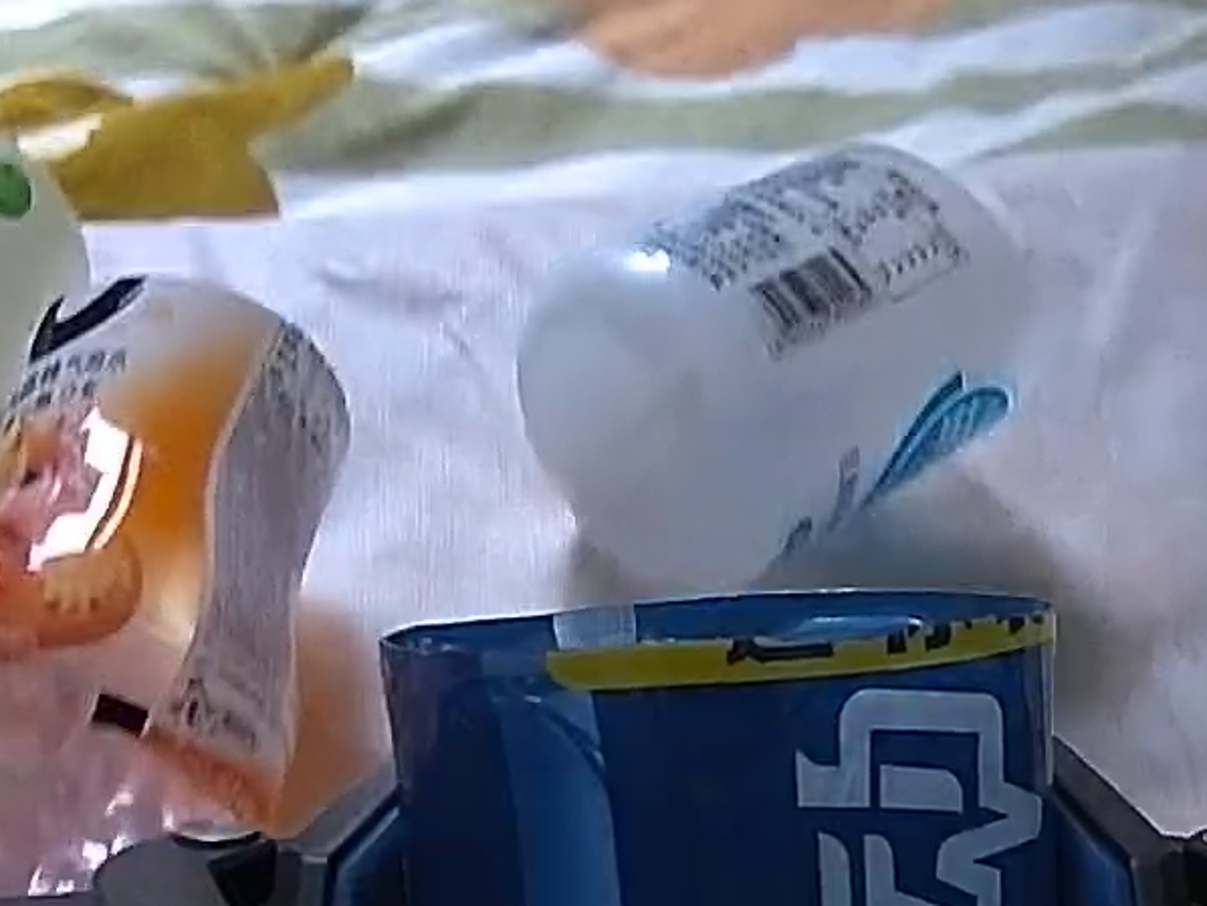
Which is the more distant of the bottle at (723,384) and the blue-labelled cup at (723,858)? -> The bottle.
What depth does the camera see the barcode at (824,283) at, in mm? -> Approx. 238 millimetres.
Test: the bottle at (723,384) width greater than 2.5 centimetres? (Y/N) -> Y.
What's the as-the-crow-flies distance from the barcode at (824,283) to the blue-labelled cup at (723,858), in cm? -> Approx. 14 centimetres.
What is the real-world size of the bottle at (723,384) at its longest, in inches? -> Approx. 3 inches.
